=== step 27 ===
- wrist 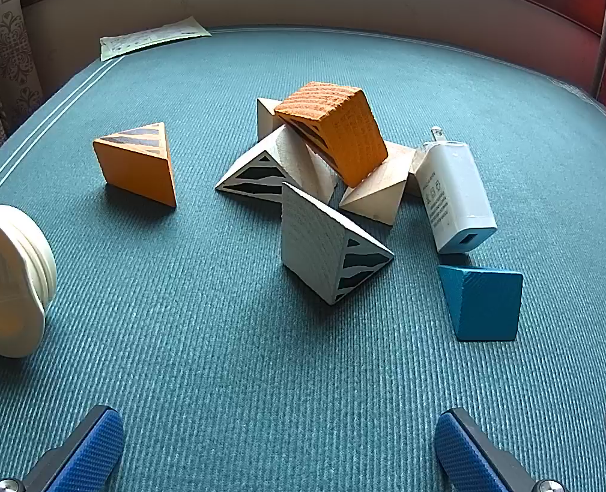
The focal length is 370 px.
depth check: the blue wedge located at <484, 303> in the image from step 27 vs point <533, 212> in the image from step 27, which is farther point <533, 212> in the image from step 27
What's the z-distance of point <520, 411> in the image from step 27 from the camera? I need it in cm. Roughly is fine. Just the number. 11
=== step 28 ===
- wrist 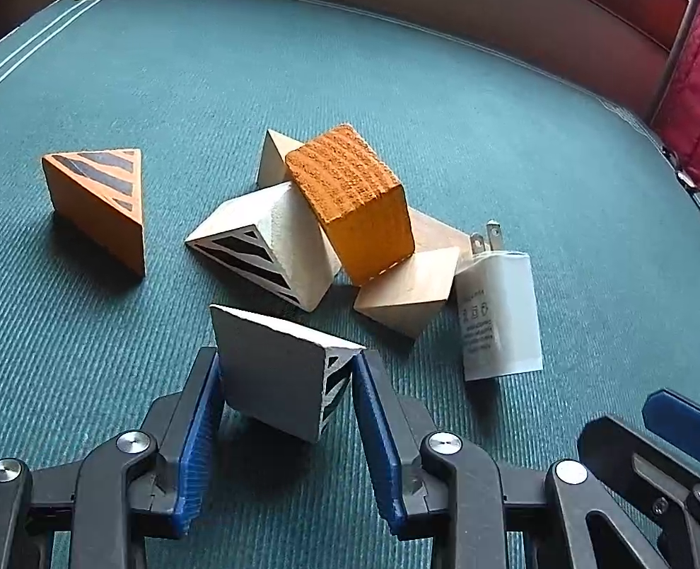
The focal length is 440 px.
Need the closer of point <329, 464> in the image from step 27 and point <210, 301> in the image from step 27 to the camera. point <329, 464> in the image from step 27
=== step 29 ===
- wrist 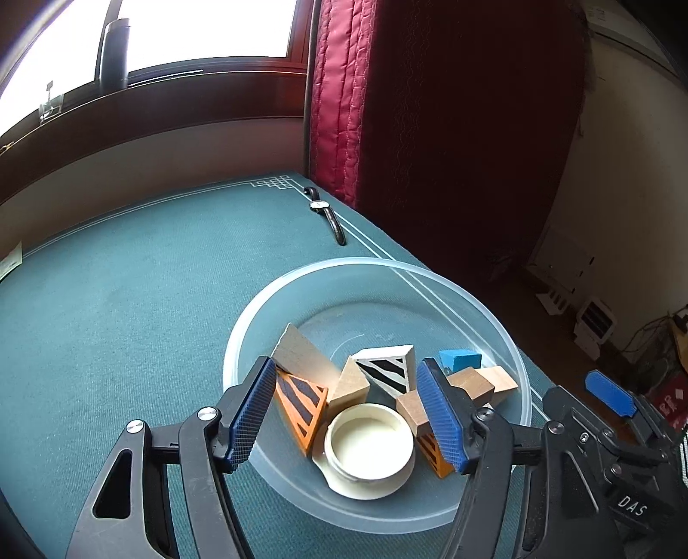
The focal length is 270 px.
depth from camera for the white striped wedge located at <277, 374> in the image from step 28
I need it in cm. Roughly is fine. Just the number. 10
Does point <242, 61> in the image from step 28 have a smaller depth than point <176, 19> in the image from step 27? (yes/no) yes
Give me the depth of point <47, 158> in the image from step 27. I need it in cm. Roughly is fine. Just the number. 22
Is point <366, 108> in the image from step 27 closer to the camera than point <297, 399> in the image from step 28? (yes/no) no
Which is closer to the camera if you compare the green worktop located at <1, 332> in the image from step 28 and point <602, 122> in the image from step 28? green worktop located at <1, 332> in the image from step 28
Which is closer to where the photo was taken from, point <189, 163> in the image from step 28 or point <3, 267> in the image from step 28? point <3, 267> in the image from step 28
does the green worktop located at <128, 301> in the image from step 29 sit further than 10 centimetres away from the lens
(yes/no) yes
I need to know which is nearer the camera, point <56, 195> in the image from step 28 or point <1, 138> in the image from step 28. point <56, 195> in the image from step 28
